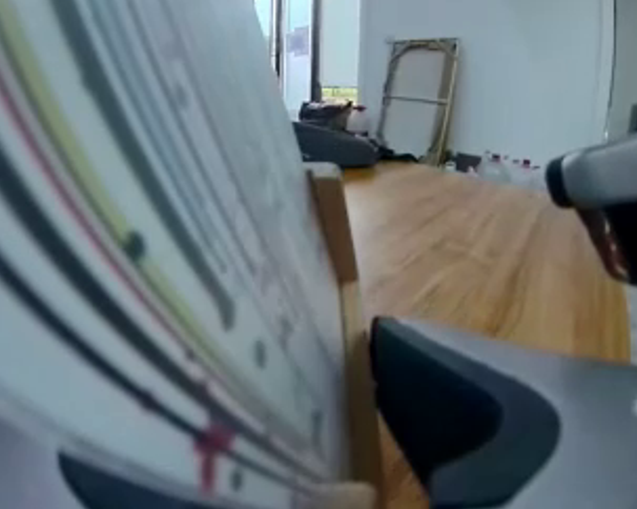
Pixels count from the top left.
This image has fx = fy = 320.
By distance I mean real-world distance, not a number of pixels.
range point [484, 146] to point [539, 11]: 1.24m
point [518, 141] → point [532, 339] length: 2.73m
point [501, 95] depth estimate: 2.27m
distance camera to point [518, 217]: 0.56m
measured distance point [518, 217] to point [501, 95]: 2.42m
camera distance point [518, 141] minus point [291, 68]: -1.60m
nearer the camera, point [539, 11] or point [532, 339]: point [532, 339]
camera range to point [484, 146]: 2.53m
